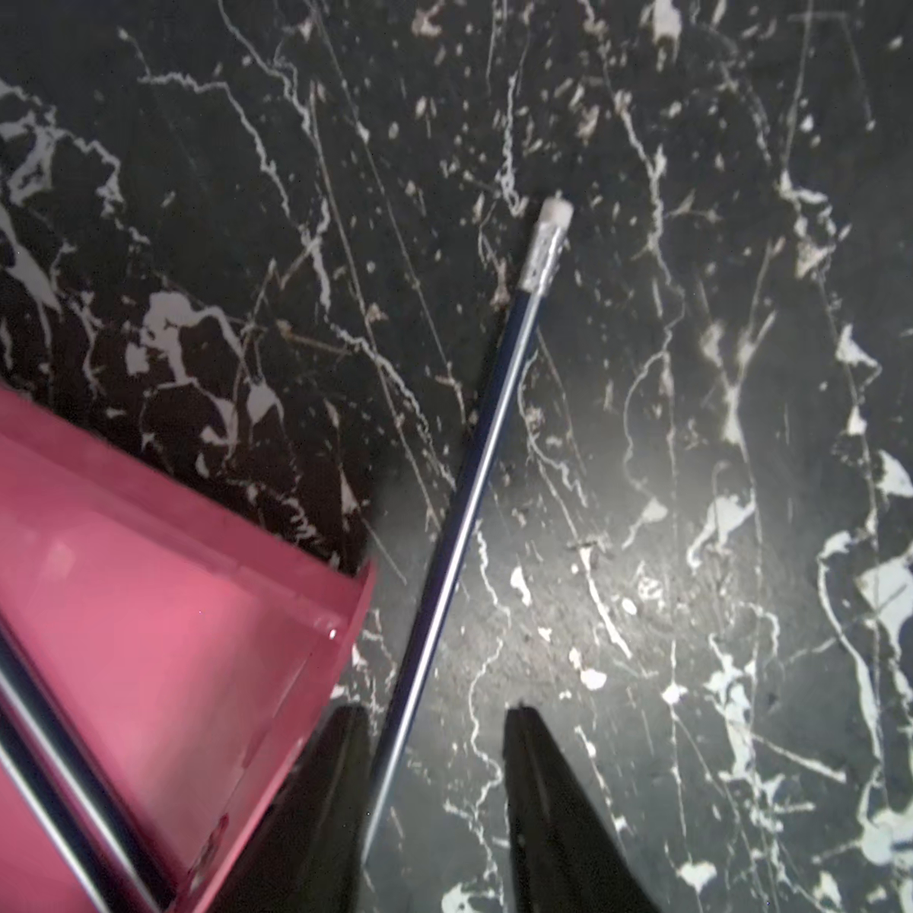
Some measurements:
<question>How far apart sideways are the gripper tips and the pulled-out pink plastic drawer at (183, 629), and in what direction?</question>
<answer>About 0.072 m to the left, I think.</answer>
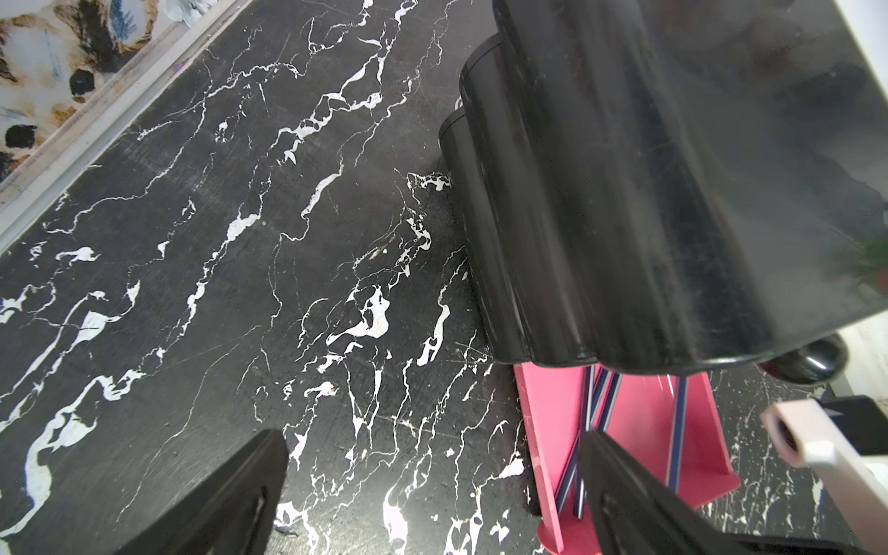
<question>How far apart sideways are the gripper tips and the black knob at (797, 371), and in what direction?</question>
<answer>About 0.165 m to the right, I think.</answer>
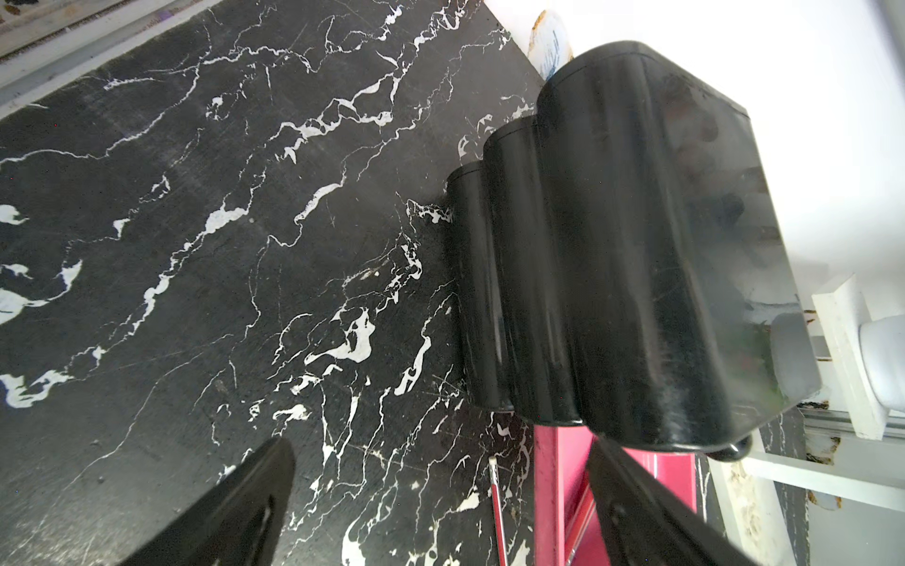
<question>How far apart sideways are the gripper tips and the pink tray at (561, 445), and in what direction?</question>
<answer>About 0.074 m to the right, I think.</answer>
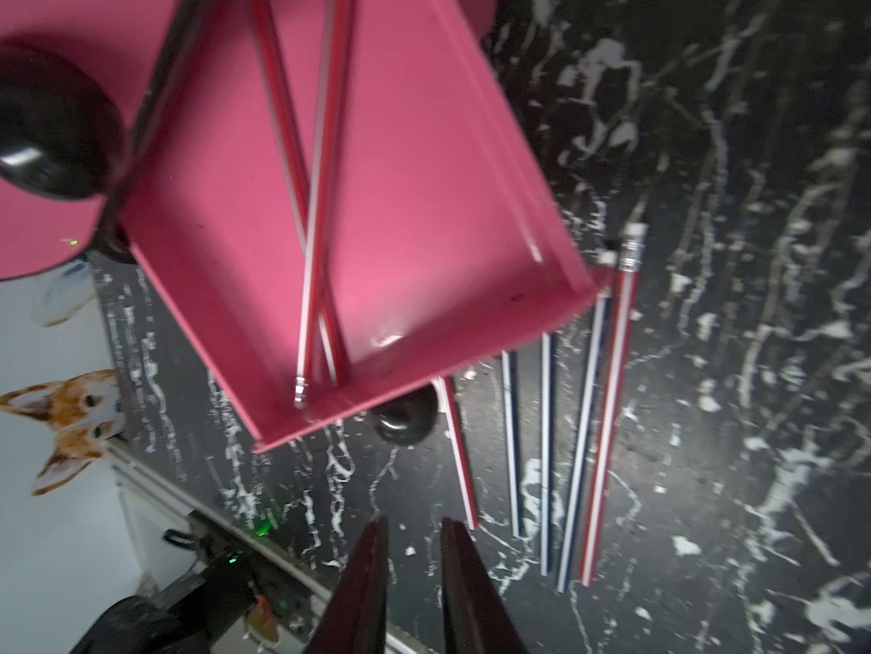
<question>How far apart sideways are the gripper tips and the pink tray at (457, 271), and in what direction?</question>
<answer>About 0.015 m to the right, I think.</answer>
